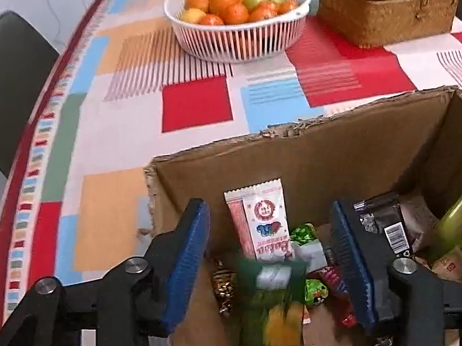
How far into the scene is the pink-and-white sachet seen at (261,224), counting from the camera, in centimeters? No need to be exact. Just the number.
21
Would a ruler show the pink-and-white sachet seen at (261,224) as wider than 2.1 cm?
Yes
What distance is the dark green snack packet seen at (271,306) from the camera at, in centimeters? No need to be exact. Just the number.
20
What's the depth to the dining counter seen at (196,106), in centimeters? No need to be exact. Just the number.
42
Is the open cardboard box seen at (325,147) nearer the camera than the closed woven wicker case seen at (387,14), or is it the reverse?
open cardboard box
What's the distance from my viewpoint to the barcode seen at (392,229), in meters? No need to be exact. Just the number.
0.23
